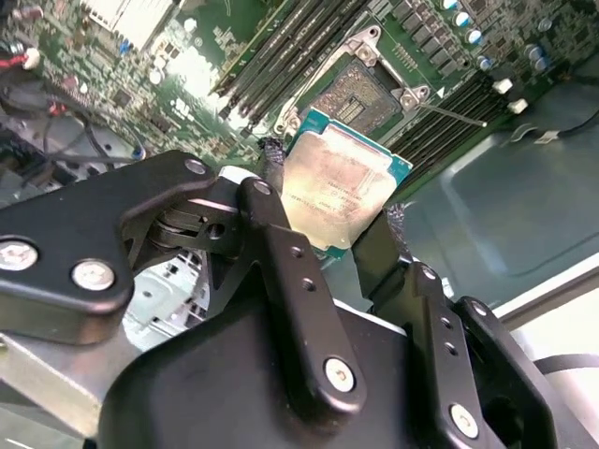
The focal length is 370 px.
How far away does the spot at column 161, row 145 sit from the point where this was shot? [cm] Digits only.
30.1

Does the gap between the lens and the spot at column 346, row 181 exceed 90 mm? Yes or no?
yes

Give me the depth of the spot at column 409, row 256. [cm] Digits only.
13.0

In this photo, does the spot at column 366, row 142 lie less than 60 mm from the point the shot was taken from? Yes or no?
no

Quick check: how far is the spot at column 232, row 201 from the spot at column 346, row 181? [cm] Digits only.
5.2

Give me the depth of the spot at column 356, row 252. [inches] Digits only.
6.1

